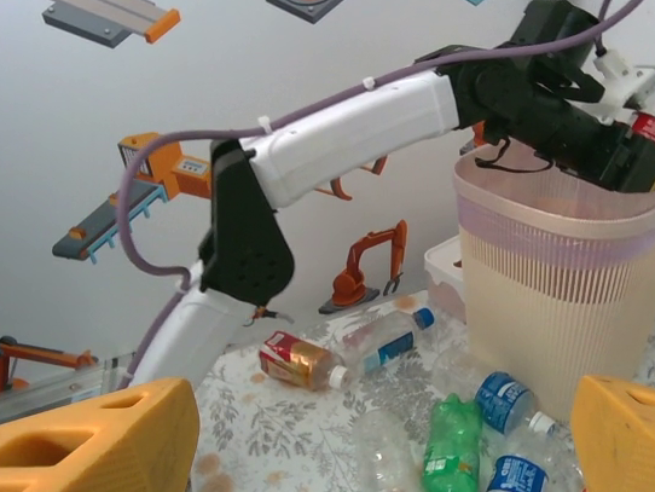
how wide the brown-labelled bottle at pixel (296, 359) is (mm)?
I'd say 63 mm.
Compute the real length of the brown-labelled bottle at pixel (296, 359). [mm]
Approximately 105 mm.
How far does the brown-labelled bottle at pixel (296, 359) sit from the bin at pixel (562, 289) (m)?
roughly 0.37 m
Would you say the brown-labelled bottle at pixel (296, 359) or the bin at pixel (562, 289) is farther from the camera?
The more distant is the brown-labelled bottle.
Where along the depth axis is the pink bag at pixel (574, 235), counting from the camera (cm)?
Around 45 cm.
